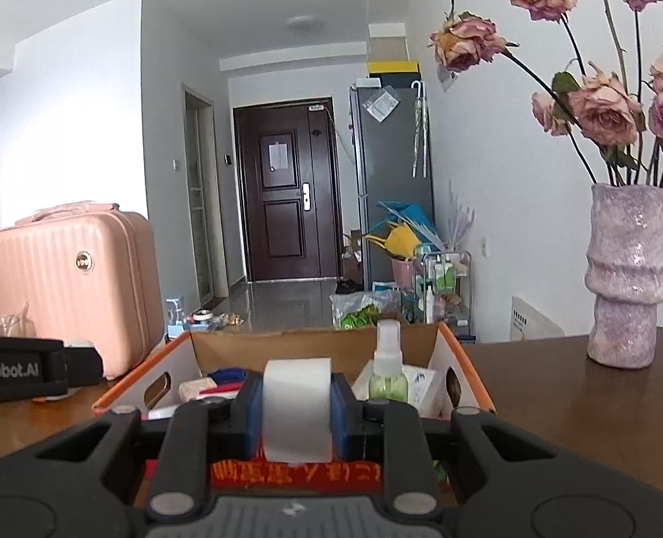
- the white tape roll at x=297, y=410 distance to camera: 12.3 cm
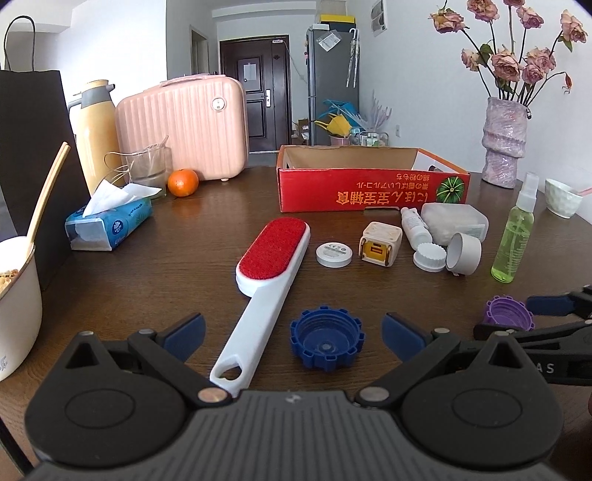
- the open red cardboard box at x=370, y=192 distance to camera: 40.5 cm
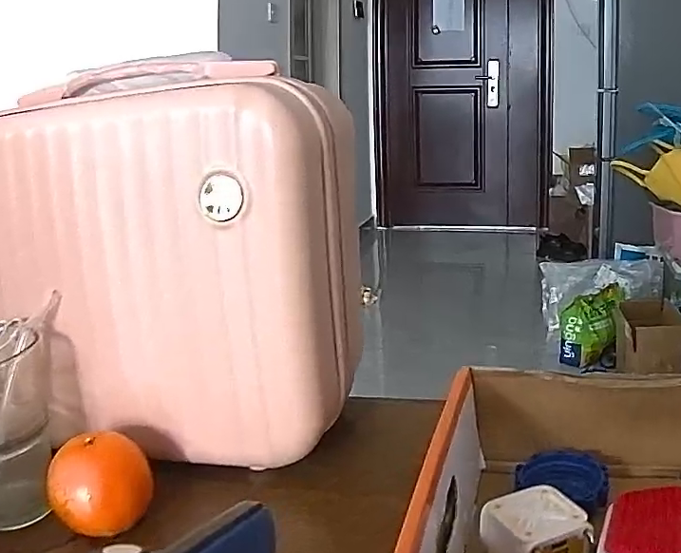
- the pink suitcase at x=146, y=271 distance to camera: 40.0 cm
